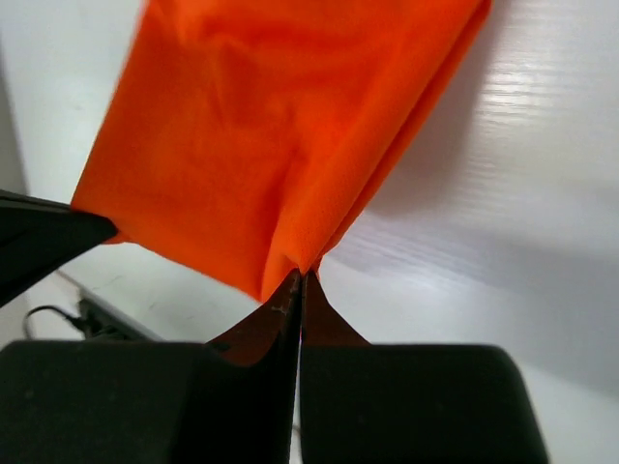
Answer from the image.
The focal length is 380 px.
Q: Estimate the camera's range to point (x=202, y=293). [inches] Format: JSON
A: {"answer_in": 14.6}
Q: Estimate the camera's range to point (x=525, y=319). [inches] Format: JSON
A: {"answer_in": 8.1}
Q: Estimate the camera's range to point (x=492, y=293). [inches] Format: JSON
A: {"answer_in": 8.4}
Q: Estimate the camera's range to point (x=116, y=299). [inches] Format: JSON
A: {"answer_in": 18.8}
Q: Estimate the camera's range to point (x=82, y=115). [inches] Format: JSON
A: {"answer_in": 16.3}
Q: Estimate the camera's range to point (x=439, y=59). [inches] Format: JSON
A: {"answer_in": 6.7}
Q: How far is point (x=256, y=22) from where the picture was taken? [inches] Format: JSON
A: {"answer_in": 8.2}
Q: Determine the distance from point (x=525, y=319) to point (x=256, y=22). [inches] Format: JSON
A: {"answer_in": 8.7}
